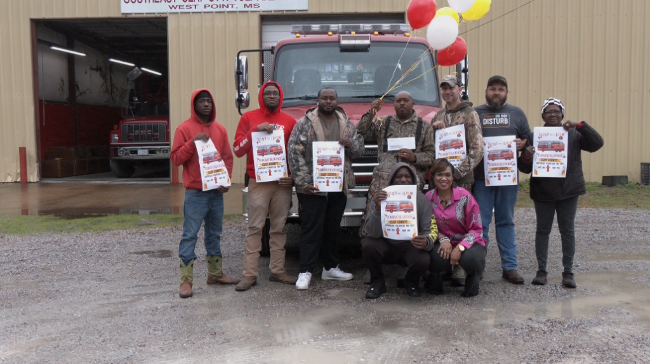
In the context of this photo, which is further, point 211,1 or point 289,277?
point 211,1

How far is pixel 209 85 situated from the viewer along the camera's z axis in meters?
14.3

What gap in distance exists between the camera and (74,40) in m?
18.7

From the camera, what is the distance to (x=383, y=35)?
288 inches

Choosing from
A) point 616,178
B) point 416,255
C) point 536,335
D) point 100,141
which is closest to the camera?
point 536,335

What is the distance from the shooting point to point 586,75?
1377 centimetres

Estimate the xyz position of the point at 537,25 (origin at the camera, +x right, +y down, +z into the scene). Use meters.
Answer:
(4.83, -3.57, 13.70)

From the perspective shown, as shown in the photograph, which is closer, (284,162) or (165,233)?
(284,162)

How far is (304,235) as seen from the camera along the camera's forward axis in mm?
5746

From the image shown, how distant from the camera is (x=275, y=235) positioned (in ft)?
19.1

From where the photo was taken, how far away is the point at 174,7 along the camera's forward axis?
14164 millimetres

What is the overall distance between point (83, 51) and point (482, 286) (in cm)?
1764

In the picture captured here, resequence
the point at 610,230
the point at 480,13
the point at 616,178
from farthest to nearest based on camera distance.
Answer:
the point at 616,178 > the point at 610,230 > the point at 480,13

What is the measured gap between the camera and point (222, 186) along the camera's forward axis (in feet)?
17.9

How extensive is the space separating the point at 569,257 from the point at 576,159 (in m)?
0.91

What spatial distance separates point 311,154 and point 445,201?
130 cm

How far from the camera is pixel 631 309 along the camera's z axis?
16.0ft

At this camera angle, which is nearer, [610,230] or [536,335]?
[536,335]

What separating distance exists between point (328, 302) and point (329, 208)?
97cm

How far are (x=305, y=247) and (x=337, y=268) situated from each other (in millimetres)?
476

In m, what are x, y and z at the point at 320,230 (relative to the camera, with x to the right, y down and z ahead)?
(-0.04, 0.46, 5.73)

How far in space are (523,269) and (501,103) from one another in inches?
74.3

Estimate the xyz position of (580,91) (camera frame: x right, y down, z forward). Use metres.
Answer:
(5.86, -2.07, 13.80)
